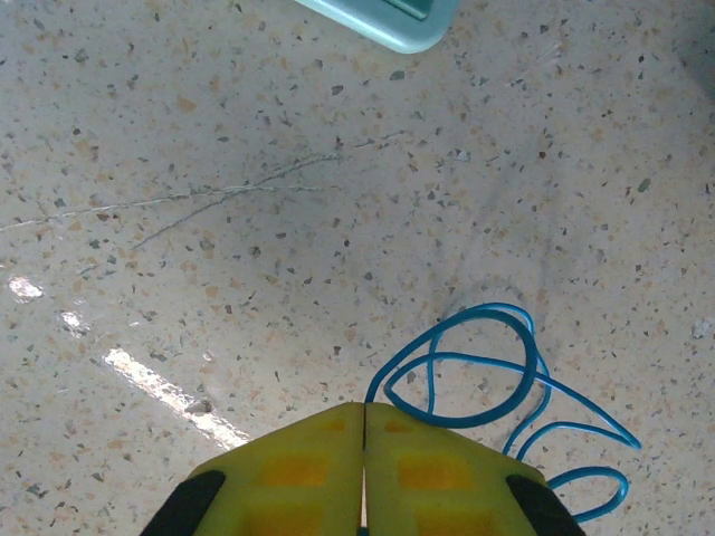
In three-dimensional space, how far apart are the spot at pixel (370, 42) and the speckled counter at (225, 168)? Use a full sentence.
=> The spot at pixel (370, 42) and the speckled counter at (225, 168) sit about 5.6cm from each other.
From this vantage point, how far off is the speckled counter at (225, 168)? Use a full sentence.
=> The picture puts the speckled counter at (225, 168) at a depth of 12.5cm.
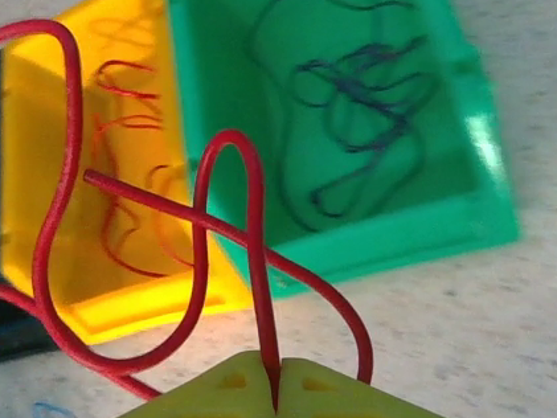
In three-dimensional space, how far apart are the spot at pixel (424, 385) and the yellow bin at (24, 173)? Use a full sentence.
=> The spot at pixel (424, 385) and the yellow bin at (24, 173) sit about 23.4cm from each other.
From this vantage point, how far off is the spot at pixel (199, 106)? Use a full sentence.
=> The picture puts the spot at pixel (199, 106) at a depth of 22.8cm.
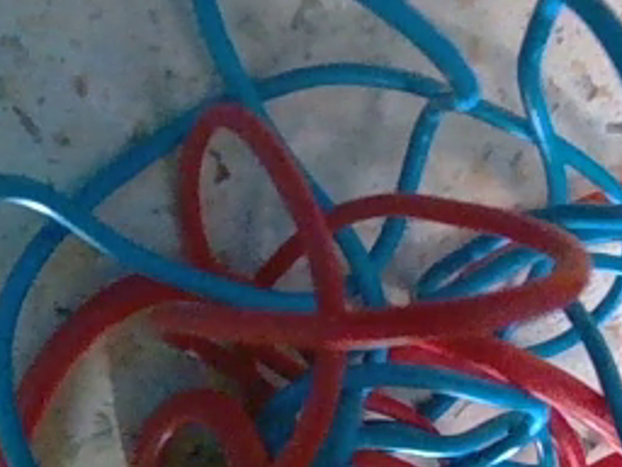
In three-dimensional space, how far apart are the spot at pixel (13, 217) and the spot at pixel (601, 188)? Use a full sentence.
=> The spot at pixel (13, 217) and the spot at pixel (601, 188) sit about 6.2cm from each other.
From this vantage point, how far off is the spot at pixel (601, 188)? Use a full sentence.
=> The picture puts the spot at pixel (601, 188) at a depth of 10.4cm.
